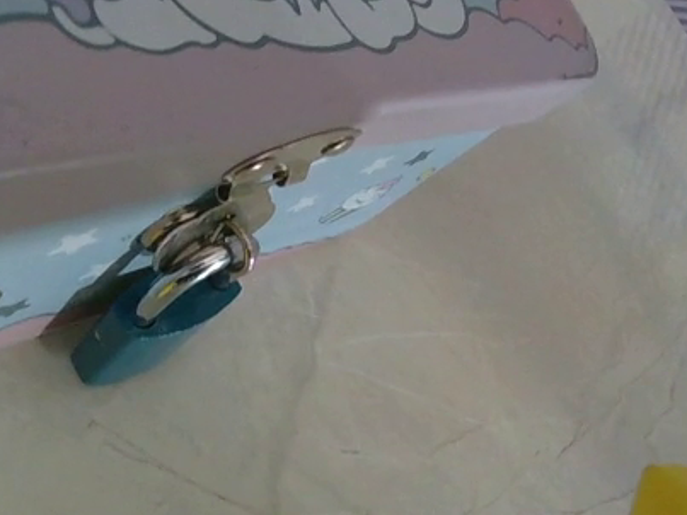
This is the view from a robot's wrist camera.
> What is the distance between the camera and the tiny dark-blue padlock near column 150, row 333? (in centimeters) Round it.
11 cm
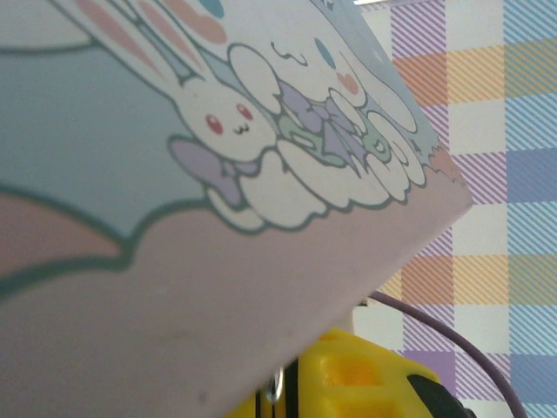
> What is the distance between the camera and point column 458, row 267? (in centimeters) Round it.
60 cm
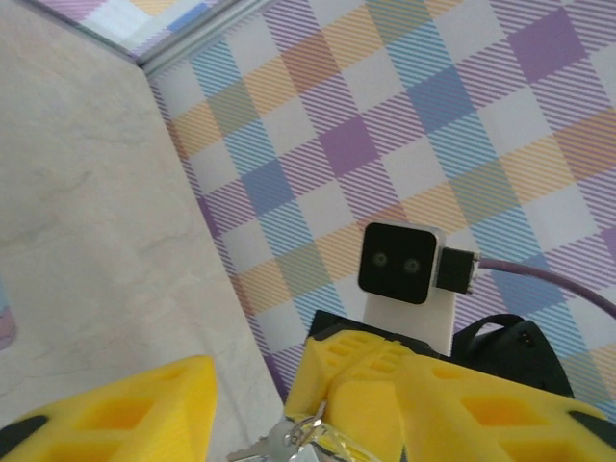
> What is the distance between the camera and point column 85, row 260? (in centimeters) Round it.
43 cm
